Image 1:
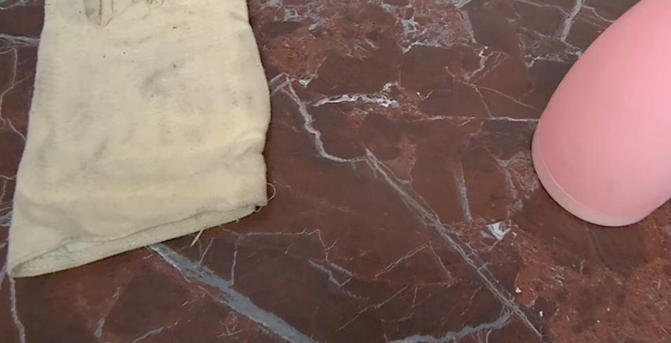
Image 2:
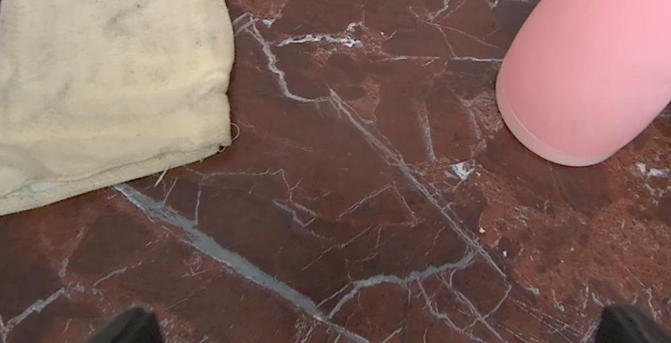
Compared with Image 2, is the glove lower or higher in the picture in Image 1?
Lower.
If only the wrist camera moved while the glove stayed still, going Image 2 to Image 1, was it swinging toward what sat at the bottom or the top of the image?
The top.
